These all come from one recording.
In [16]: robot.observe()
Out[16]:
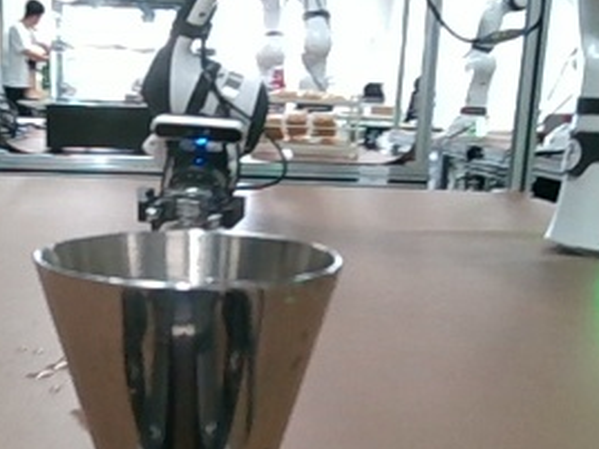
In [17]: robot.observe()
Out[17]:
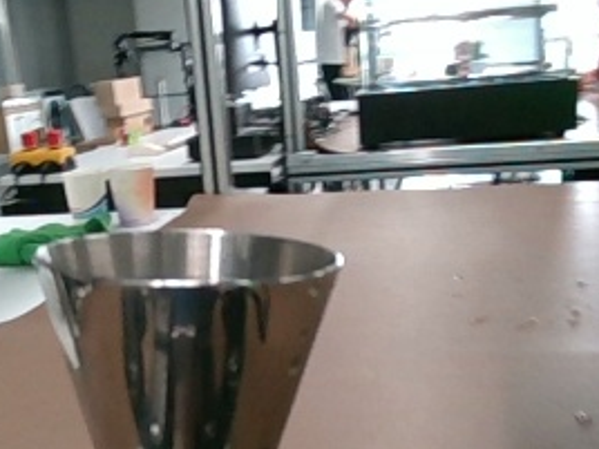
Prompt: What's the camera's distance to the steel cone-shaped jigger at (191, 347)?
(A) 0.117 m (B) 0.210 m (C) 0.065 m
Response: A

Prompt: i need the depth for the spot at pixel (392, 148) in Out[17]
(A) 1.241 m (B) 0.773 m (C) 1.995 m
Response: C

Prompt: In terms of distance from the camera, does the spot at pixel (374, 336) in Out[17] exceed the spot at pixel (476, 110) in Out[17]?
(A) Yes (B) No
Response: B

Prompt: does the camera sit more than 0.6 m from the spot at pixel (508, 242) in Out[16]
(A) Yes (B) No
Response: A

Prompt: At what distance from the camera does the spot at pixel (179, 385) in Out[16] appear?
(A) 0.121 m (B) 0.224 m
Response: A

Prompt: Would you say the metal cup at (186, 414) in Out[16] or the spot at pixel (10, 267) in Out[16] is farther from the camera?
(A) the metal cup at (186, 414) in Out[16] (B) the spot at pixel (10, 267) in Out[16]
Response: B

